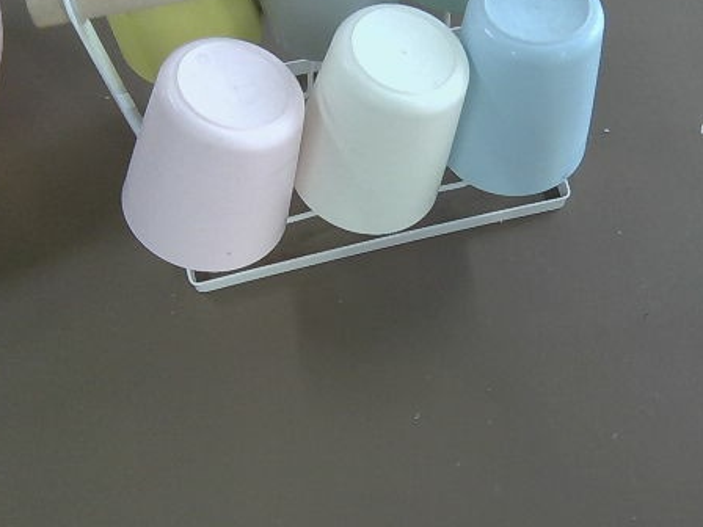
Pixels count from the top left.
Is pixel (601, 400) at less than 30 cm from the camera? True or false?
false

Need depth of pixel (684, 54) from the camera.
It's roughly 47.1 cm from the lens.

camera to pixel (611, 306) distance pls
Somewhere near 41.8 cm.

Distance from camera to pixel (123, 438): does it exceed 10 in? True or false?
true

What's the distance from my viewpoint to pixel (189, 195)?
Close to 30.2 cm.

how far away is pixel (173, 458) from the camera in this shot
Approximately 39.8 cm.

